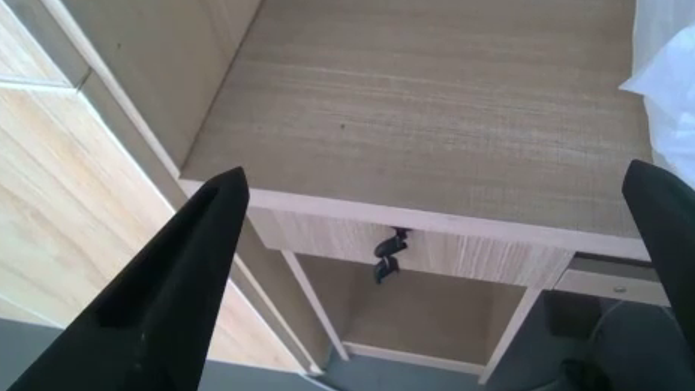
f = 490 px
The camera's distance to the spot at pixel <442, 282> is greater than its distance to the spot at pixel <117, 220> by forty-eight centimetres.
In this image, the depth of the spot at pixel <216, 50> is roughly forty-two centimetres.
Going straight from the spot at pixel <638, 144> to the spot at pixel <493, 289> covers fifty-six centimetres.
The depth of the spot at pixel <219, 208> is eleven centimetres.
